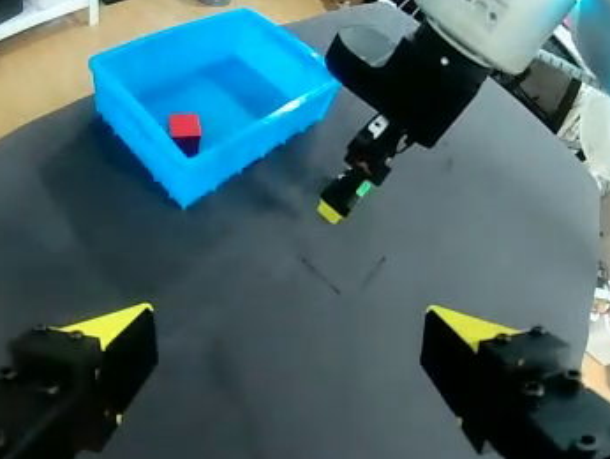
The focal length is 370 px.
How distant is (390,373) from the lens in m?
0.307

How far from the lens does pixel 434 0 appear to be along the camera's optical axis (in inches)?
7.14

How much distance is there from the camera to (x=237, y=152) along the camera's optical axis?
0.319 m

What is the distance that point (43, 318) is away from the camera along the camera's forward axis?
22.8 centimetres

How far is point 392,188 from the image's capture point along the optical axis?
1.389 feet

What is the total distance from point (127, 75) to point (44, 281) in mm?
222

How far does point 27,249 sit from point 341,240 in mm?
290

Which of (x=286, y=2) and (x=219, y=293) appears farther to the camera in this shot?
(x=286, y=2)

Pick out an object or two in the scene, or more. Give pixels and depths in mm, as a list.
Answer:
- box [212, 97]: 398 mm

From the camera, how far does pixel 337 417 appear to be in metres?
0.271

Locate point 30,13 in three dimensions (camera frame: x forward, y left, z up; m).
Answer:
(1.112, 1.239, 0.921)

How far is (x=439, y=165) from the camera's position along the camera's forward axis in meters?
0.478

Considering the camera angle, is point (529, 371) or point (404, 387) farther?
point (404, 387)

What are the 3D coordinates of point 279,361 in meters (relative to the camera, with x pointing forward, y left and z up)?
(0.282, 0.019, -0.105)

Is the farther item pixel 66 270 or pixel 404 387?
pixel 404 387

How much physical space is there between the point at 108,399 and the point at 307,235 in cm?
28.7

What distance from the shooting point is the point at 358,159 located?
10.45 inches

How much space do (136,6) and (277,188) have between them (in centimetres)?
186.6
